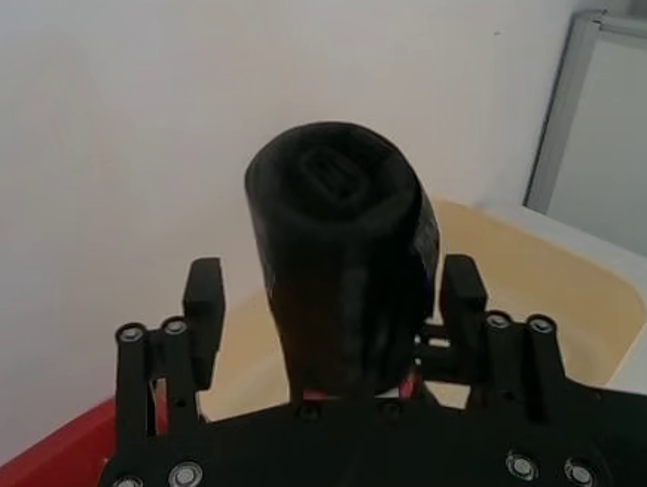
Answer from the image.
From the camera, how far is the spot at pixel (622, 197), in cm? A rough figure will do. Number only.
90
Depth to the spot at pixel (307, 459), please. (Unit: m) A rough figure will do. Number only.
0.11
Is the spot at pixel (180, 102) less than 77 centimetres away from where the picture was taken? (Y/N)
Y
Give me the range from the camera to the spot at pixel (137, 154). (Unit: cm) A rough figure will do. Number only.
34
